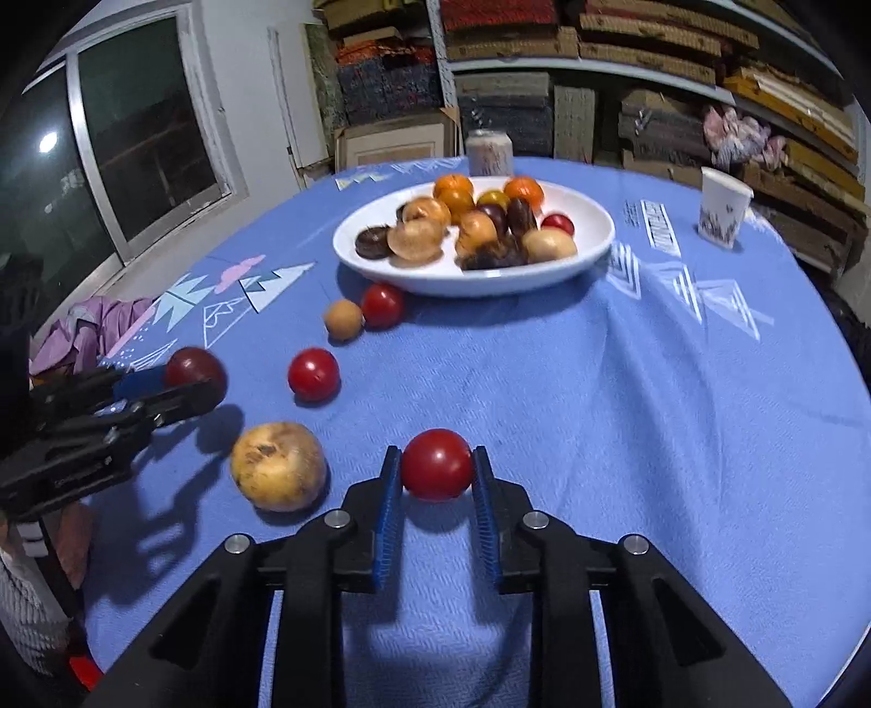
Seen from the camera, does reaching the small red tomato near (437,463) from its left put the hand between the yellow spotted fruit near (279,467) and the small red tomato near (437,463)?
yes
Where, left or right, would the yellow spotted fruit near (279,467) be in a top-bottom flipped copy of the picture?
left
